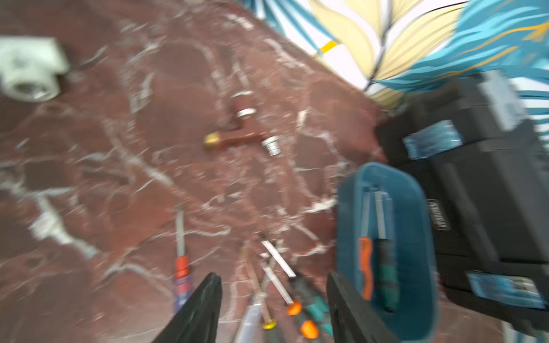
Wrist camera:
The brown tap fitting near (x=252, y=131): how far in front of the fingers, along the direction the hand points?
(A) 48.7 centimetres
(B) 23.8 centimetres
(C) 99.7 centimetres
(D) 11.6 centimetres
B
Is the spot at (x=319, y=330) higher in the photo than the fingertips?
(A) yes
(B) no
B
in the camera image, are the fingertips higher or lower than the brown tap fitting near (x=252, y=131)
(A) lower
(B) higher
A
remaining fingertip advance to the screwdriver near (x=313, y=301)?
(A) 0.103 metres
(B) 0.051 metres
A
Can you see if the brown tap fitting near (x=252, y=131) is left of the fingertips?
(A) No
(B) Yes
B
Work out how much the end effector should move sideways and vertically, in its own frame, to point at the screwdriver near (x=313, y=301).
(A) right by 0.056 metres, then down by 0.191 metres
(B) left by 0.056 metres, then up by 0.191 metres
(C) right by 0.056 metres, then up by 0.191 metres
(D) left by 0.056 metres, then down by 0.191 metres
A
